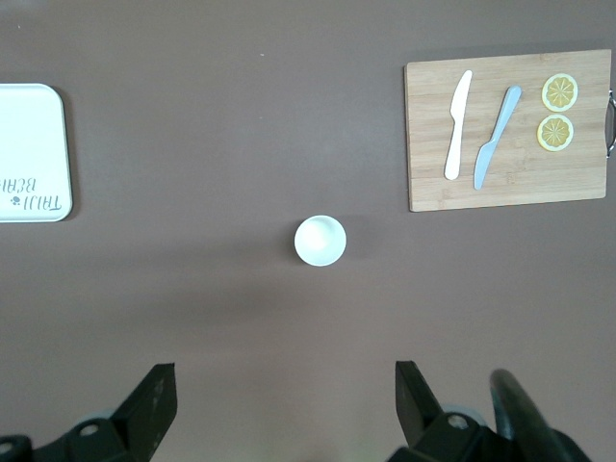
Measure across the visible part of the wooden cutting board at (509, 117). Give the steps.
Actual size ≈ 24.0 cm
Edges: (505, 57), (515, 204)
Apparent size = √((515 − 505)² + (204 − 57)²) = 147 px
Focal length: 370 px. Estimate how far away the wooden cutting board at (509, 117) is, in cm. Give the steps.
Depth = focal length × actual size / apparent size = 370 × 24.0 / 147 = 60.4 cm
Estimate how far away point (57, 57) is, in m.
0.590
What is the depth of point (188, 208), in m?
0.625
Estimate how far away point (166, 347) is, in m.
0.654
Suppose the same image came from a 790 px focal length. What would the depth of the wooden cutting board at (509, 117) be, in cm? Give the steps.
Depth = focal length × actual size / apparent size = 790 × 24.0 / 147 = 129.0 cm
